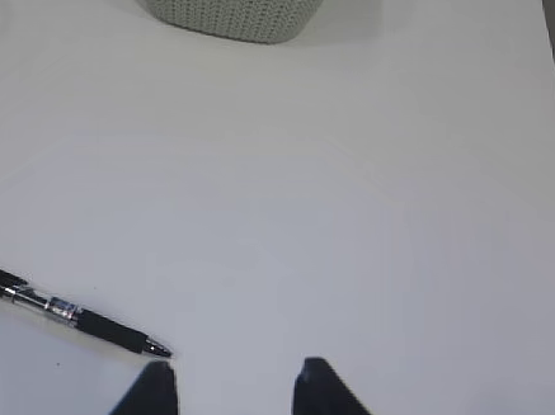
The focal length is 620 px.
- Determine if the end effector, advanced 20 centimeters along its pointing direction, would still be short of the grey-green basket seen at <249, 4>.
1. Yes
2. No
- 1
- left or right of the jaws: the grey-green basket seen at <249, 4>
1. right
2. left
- 1
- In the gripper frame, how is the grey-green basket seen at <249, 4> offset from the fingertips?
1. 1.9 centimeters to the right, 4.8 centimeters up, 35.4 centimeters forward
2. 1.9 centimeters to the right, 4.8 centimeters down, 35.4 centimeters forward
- 1
